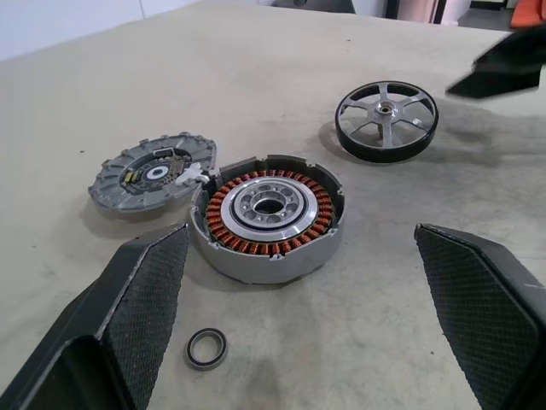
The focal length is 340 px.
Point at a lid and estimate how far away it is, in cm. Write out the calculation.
Location: (154, 172)
Edge pixels: (94, 202), (213, 142)
Size in the image = sqrt((213 - 94)^2 + (202 - 142)^2) = 133 px
True size ≈ 9.0 cm
Distance = focal length * true size / size in the image = 340 * 9.0 / 133 = 23.0 cm
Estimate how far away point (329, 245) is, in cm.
18.3
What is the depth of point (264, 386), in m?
0.149
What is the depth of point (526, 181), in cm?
23.9
